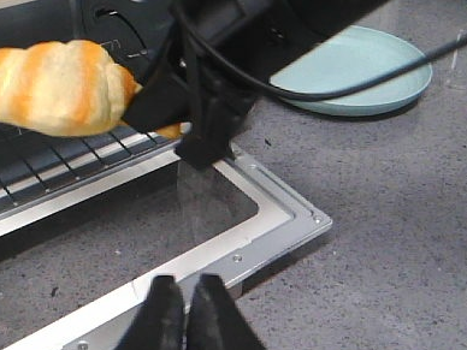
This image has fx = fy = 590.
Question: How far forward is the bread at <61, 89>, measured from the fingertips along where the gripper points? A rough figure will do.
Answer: 25 centimeters

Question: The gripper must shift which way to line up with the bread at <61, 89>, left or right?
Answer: left

